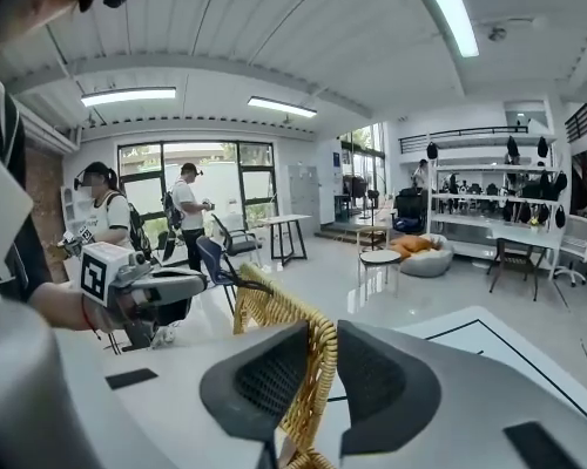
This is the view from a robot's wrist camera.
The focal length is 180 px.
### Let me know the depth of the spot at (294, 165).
roughly 416.6 cm

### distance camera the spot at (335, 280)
roughly 225.0 cm

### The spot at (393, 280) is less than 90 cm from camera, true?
no

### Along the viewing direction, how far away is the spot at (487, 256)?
roughly 163.7 cm

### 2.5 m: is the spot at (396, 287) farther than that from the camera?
no

